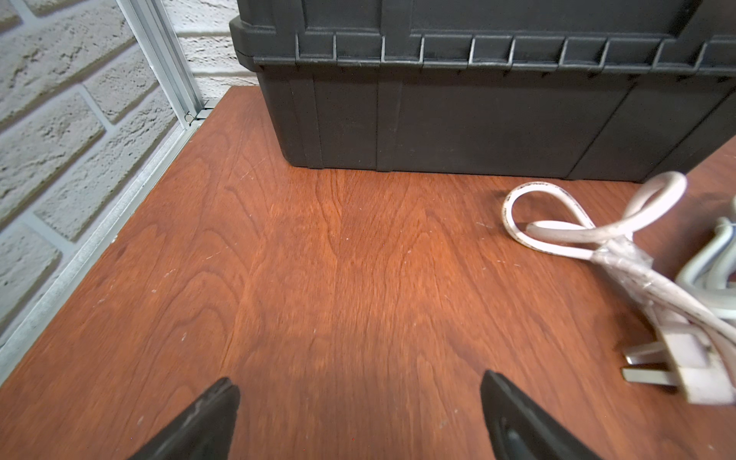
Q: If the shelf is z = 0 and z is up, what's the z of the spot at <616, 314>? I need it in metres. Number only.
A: 0.000
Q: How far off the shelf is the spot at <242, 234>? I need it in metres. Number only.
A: 0.000
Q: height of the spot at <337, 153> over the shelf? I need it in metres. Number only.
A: 0.022
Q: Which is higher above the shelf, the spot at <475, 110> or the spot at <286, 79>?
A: spot at <286, 79>
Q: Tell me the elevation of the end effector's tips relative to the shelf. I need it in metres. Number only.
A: 0.060
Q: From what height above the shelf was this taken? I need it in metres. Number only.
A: 0.166
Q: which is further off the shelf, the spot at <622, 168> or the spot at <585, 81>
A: spot at <585, 81>
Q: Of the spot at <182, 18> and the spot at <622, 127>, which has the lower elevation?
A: spot at <622, 127>
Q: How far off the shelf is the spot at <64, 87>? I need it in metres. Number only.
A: 0.064
